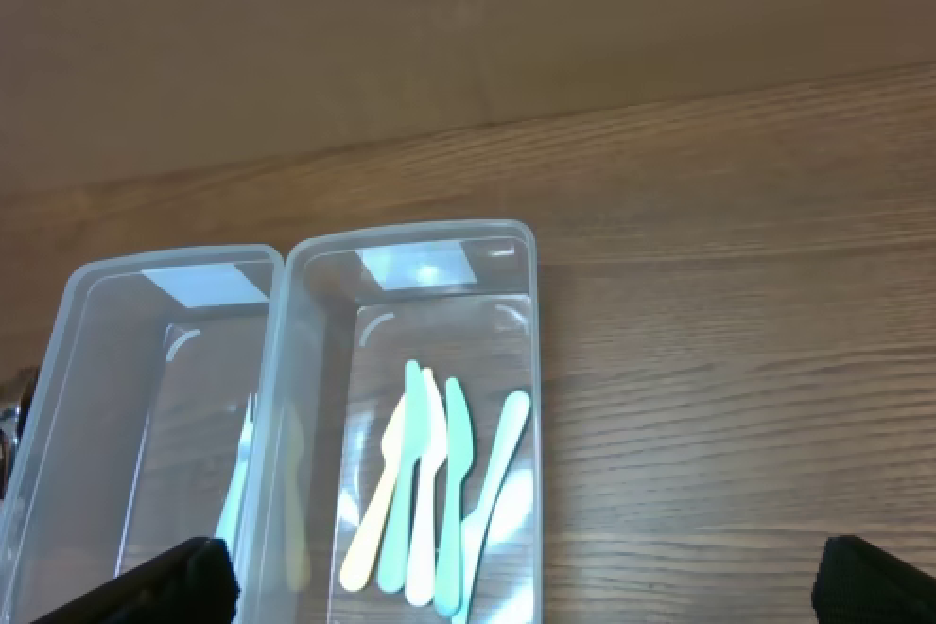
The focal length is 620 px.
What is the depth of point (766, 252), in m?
0.492
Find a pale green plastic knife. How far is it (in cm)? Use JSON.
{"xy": [394, 554], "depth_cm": 45.5}
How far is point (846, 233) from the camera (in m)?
0.485
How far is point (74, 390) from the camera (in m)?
0.470
